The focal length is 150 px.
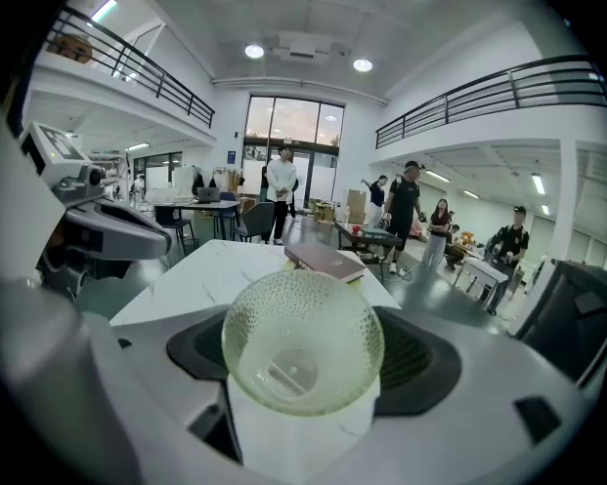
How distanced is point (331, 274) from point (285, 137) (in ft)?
20.47

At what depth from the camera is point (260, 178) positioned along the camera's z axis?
537.5cm

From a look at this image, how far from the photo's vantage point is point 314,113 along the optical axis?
182.81 inches

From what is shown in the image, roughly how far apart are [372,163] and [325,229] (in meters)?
3.31

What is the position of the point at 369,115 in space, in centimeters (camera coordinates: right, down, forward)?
(259.7, -494.8, 436.4)

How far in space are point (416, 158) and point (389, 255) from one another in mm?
3209

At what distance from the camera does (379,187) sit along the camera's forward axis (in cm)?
274.3

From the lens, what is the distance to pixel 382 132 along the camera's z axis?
13.943 feet

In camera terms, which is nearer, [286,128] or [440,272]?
[440,272]

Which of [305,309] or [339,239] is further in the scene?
[339,239]

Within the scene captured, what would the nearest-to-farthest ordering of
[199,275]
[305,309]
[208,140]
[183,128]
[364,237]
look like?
[305,309] < [199,275] < [364,237] < [183,128] < [208,140]

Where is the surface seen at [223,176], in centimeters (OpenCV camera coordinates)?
(-291.6, -240.0, 470.0)

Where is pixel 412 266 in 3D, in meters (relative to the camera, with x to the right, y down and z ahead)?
(2.120, 0.486, 2.470)

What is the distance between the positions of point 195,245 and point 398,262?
3.80 m

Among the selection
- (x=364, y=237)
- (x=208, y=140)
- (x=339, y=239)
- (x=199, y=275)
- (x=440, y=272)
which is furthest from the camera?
(x=208, y=140)

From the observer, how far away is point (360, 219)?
5.53 metres

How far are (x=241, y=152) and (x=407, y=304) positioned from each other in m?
6.38

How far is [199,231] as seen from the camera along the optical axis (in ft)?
10.16

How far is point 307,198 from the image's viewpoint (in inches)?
228.45

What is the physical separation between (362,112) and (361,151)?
164.4 centimetres

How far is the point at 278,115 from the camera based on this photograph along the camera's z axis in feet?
15.20

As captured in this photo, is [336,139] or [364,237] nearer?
[364,237]

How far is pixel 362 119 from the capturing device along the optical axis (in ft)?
14.59
